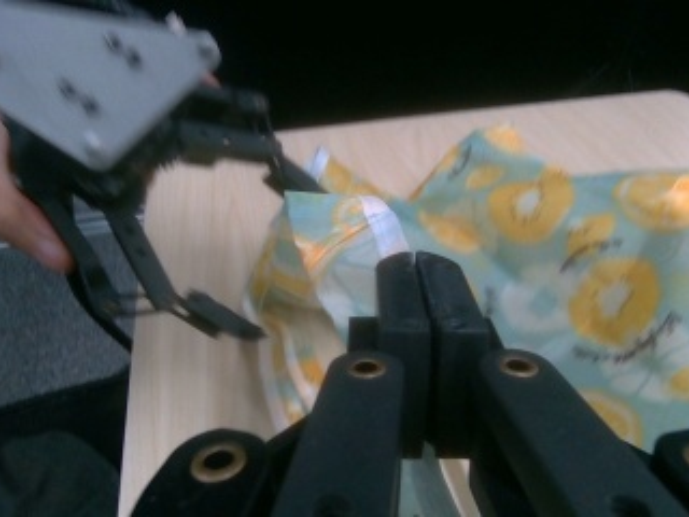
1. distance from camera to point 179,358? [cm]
28.8 centimeters.
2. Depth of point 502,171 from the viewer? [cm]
29.3 centimeters.
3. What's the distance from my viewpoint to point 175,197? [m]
0.392 meters.
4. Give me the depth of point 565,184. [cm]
26.1 centimeters.
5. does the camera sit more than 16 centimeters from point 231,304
Yes.
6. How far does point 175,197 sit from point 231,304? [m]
0.129 meters.
